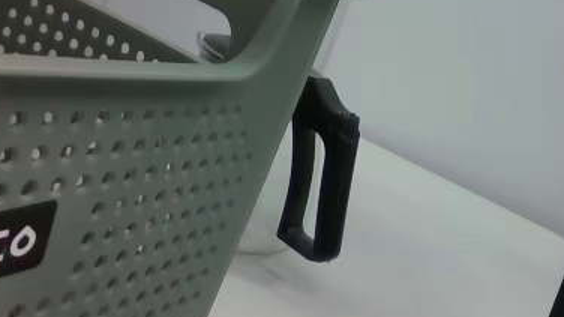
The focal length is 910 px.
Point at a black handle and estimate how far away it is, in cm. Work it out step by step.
Position in the image: (323, 114)
Endpoints: (309, 259), (331, 83)
Apparent size = sqrt((331 - 309)^2 + (259 - 83)^2) = 177 px
True size: about 10.7 cm
Distance from the camera = focal length * true size / apparent size = 910 * 10.7 / 177 = 55.0 cm
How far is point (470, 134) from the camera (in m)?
0.950
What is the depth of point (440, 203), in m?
0.846
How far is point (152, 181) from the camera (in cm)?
29.9
